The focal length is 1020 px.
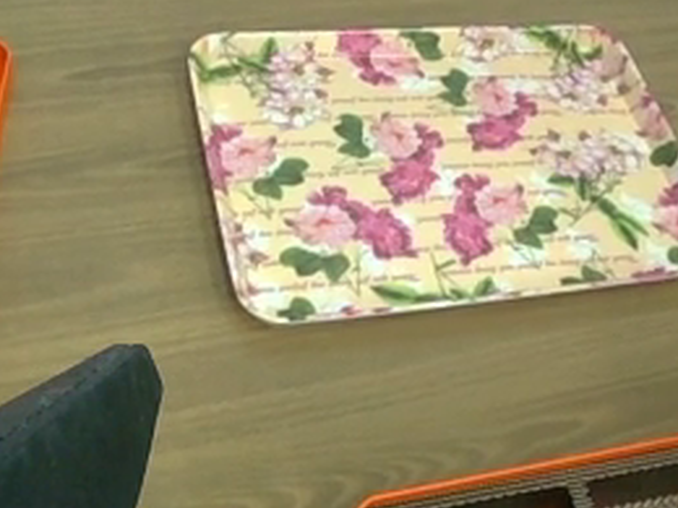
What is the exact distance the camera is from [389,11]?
692 millimetres

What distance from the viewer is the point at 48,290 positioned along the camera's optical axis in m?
0.52

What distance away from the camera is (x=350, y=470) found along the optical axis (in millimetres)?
484

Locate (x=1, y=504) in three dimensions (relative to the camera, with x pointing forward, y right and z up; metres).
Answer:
(0.104, -0.033, -0.025)

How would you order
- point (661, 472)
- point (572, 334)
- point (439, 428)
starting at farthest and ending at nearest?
point (572, 334) → point (439, 428) → point (661, 472)

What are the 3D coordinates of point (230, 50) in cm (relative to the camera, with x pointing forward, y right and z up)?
(63.3, -6.5, 12.4)

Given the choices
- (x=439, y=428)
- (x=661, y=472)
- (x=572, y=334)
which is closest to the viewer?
(x=661, y=472)

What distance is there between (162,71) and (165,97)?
0.073 feet

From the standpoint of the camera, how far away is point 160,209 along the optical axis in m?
0.56

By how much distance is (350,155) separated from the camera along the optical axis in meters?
0.60

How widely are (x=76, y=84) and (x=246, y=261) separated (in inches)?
6.14

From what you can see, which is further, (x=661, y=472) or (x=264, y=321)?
(x=264, y=321)

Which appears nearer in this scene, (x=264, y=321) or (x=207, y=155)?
(x=264, y=321)

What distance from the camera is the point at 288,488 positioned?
18.70 inches

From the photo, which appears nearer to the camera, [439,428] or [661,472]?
[661,472]

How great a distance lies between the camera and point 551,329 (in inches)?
21.70

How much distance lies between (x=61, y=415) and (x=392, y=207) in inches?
18.46

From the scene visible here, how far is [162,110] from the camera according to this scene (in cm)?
60.5

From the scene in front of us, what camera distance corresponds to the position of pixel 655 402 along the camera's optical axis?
1.745 feet

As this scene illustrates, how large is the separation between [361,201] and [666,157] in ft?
0.68

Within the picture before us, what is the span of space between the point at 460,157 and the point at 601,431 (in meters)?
0.19

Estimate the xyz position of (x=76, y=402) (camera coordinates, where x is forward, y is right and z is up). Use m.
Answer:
(0.125, -0.031, -0.018)

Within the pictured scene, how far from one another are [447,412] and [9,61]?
0.31m
